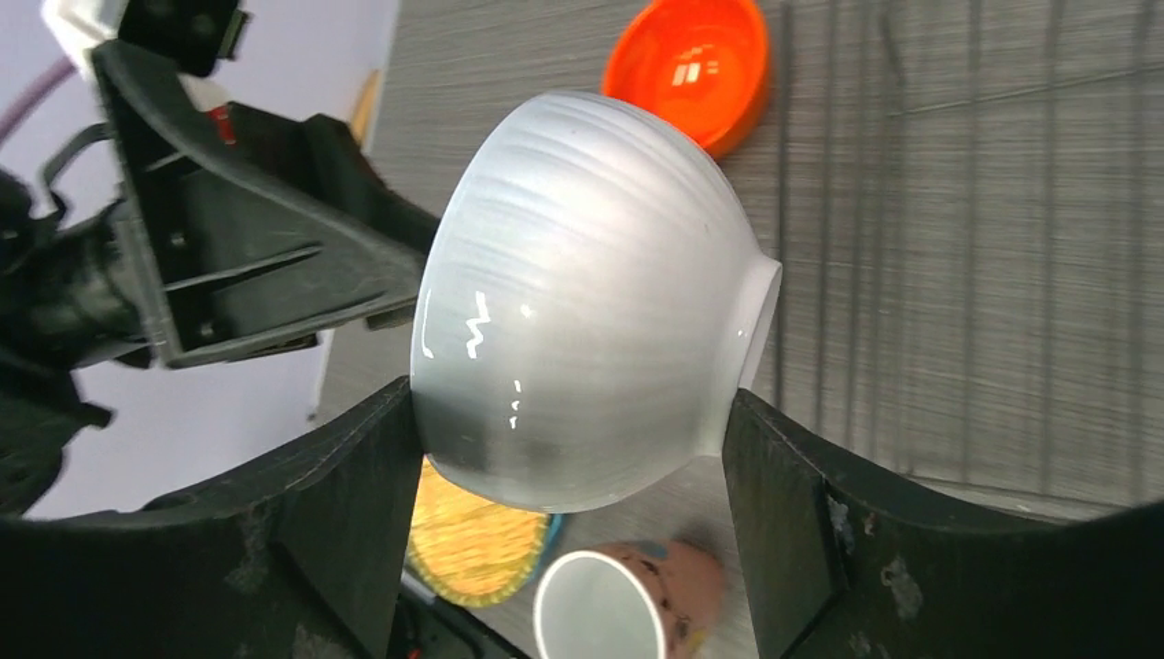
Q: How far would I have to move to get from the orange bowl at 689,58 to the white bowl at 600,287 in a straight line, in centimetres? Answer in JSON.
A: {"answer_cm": 32.2}
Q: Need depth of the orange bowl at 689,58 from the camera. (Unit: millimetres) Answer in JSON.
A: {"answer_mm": 387}
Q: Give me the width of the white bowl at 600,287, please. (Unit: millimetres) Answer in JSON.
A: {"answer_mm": 80}
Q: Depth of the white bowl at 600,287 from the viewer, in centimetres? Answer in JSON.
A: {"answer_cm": 12.2}
